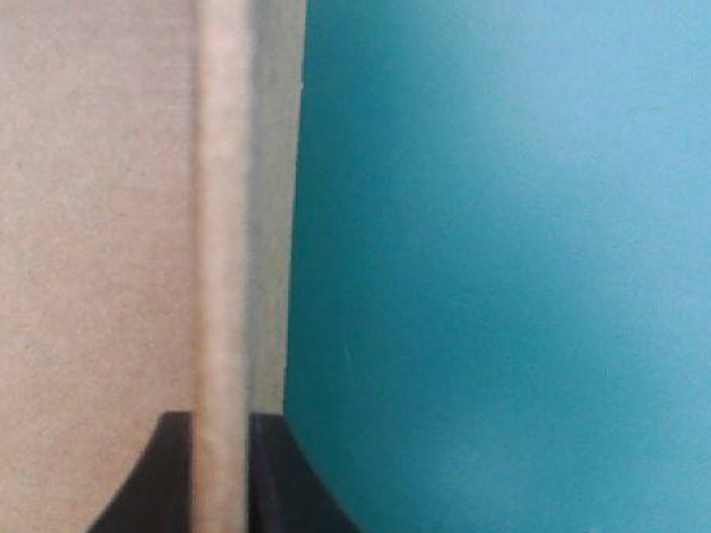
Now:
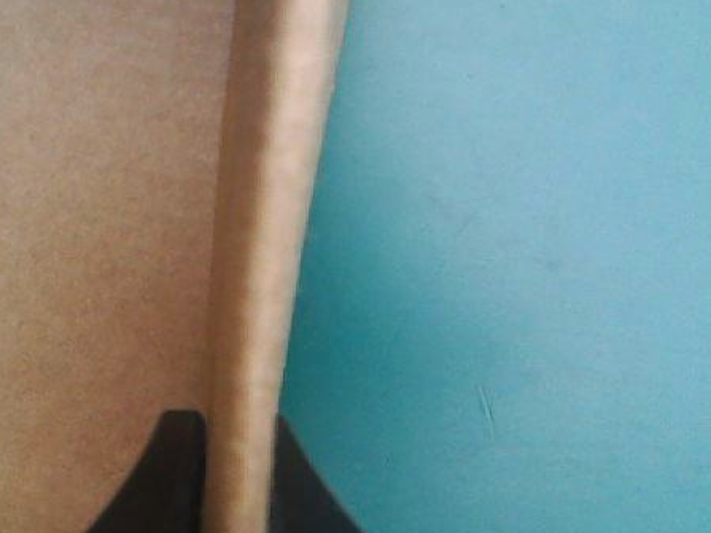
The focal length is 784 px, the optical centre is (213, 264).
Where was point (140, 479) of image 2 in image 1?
on the gripper
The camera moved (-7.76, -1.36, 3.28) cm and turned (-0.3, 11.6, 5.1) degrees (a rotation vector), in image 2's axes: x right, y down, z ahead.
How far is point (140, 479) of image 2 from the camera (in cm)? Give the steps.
Same point in image 1: it moves with the camera, so can't triangulate
Estimated depth: about 9.6 cm
